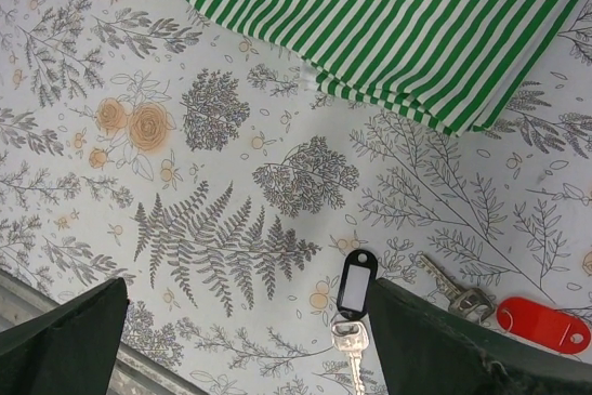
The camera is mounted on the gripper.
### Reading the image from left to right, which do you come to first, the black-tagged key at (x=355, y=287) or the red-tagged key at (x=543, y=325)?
The black-tagged key

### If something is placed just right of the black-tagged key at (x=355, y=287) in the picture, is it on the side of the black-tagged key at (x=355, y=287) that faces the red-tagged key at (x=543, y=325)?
Yes

